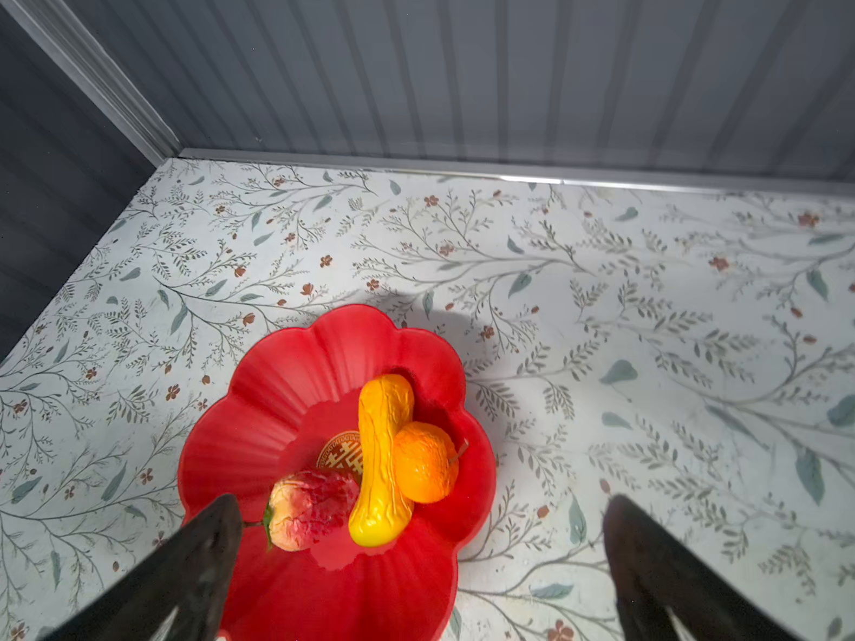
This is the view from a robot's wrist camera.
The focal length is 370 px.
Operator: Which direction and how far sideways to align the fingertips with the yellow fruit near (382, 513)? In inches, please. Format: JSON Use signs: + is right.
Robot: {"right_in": -1.1}
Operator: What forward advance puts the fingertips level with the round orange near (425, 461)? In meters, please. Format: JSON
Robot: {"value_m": 0.117}
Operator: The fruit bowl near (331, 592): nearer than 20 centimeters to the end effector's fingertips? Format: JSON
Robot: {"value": false}
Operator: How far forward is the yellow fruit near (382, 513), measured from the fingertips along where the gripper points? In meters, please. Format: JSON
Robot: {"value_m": 0.107}
